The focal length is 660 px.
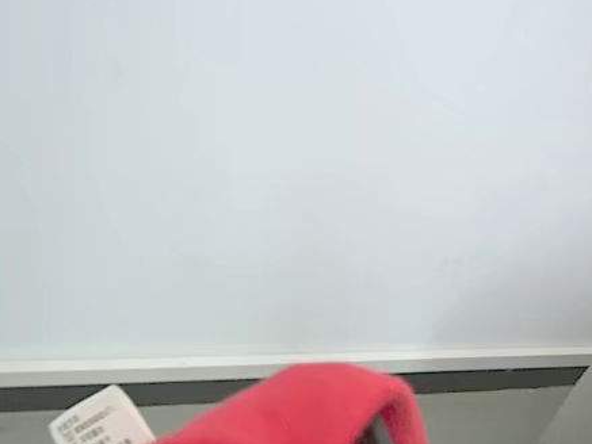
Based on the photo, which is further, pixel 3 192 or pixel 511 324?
pixel 511 324

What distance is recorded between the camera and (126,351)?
27.04 inches

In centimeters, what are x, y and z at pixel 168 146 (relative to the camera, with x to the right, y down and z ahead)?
(-10.7, -6.2, 58.1)

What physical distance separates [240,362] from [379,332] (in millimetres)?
169

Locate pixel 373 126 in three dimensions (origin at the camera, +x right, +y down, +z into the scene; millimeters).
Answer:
(70, -84, 620)

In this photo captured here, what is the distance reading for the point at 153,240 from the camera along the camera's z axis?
626 millimetres

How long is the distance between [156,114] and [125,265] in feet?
0.502

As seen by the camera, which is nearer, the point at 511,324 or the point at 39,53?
the point at 39,53

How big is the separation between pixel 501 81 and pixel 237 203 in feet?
0.870

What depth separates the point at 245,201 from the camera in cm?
62.8

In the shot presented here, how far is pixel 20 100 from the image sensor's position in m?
0.531

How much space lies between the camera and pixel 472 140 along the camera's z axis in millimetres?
655

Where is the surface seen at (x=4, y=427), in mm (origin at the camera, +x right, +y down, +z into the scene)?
(-305, 213, 667)

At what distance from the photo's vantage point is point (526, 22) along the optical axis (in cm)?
60.3

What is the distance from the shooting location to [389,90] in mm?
605

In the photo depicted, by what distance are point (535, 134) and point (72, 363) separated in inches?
20.50

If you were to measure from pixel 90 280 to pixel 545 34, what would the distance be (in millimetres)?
470

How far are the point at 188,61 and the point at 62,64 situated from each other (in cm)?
9.5

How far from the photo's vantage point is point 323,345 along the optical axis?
0.752 meters

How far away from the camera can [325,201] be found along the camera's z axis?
0.651 metres
